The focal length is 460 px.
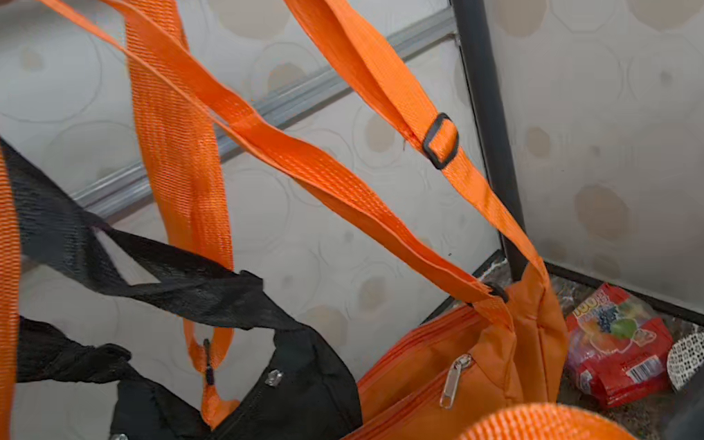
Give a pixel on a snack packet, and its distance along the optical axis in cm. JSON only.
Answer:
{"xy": [616, 344], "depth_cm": 56.6}

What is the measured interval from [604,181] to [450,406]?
565 mm

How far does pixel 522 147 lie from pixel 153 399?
2.266 feet

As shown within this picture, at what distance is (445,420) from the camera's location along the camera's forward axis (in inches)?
11.64

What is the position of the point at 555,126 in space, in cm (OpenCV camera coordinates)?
(34.1, -14.8, 72.7)

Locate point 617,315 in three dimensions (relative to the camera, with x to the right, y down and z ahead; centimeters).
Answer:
(38.1, 13.0, 60.3)

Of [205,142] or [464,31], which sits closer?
[205,142]

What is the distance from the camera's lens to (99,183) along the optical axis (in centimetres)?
54.9

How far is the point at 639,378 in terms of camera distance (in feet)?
1.694

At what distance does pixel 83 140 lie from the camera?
0.541m

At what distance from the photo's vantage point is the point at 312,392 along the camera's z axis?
1.085 ft

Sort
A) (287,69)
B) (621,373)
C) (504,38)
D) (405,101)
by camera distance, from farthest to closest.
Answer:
(504,38) → (287,69) → (621,373) → (405,101)

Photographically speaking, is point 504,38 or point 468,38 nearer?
point 468,38

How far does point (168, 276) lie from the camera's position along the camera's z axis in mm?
238

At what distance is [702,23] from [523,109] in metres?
0.314

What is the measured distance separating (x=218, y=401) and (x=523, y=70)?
0.638 metres

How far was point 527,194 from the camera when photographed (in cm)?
85.9

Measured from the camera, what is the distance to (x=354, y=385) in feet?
1.120
